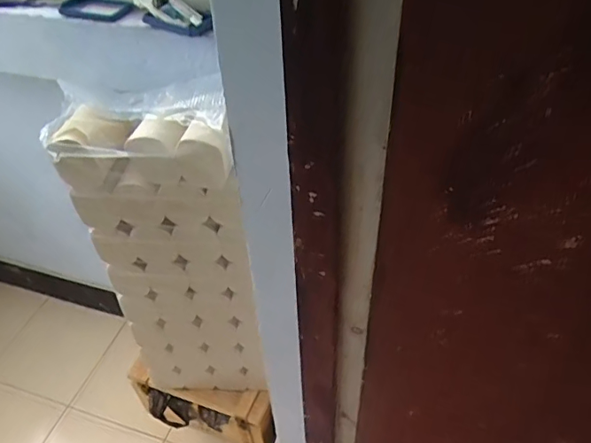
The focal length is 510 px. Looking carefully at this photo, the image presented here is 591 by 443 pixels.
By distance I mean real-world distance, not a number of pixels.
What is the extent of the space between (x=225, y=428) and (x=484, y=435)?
2.488 feet

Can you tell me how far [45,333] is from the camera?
5.105 ft

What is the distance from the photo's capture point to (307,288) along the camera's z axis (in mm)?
610

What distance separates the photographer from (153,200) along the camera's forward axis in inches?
32.00

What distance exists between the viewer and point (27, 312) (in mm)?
1625

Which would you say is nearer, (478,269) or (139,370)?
(478,269)

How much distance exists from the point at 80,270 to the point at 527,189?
1.369 meters

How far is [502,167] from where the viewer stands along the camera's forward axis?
371mm

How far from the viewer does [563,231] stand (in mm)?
387

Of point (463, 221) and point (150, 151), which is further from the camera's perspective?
point (150, 151)

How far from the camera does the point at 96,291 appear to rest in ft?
5.269

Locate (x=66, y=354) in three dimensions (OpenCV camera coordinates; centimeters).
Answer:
(-66.8, 39.0, 148.7)

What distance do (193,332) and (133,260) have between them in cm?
23.3

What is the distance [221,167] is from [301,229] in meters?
0.246

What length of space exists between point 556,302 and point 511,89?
0.682ft

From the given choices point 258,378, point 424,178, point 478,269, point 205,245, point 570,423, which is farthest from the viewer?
point 258,378

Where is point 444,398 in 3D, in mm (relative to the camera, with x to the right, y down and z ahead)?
(179, 213, 612)

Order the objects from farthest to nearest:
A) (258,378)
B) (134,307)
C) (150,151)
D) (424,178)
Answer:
(258,378) > (134,307) > (150,151) > (424,178)

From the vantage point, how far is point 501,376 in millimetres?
543

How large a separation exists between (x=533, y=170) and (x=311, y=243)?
0.254m

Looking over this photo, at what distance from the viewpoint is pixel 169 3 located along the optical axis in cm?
76.3

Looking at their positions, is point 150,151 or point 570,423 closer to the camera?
point 570,423

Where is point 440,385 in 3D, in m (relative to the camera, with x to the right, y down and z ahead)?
(0.171, 0.194, 0.599)
